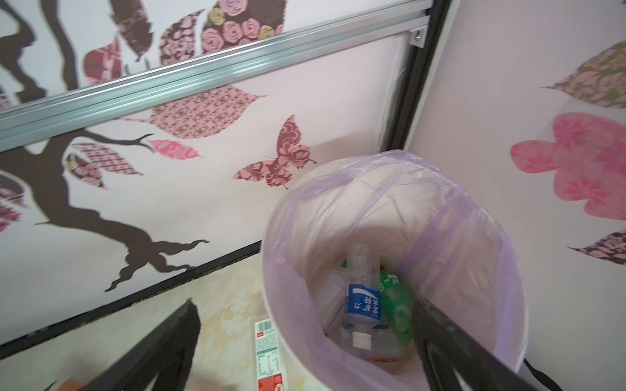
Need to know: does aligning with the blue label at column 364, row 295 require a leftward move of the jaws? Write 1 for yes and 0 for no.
0
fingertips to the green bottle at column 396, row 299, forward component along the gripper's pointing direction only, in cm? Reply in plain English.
Looks like 19.7 cm.
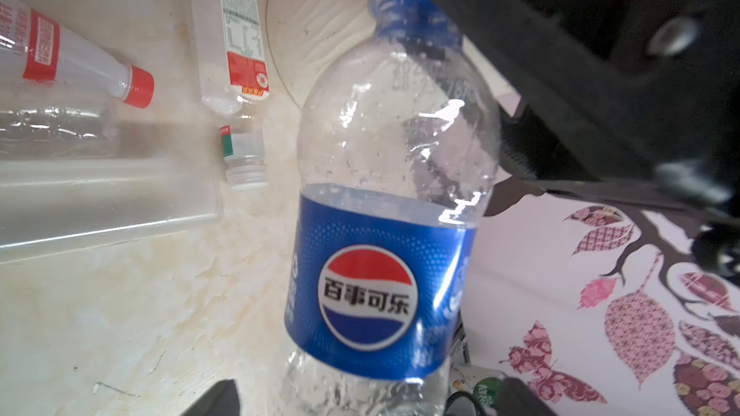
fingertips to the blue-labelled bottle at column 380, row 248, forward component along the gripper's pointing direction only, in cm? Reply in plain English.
Looks like 0.7 cm.
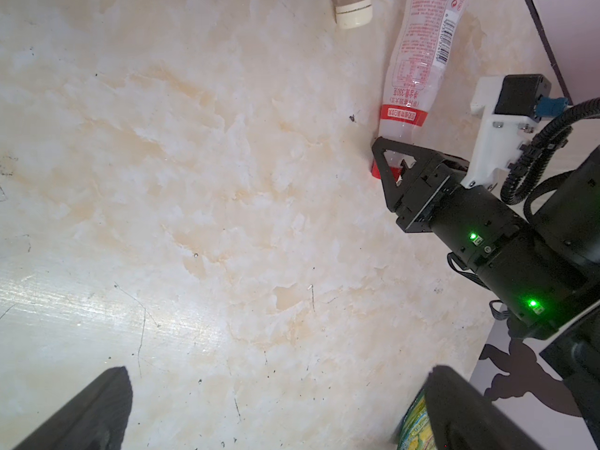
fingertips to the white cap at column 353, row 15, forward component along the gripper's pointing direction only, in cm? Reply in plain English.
Looks like 25.7 cm.
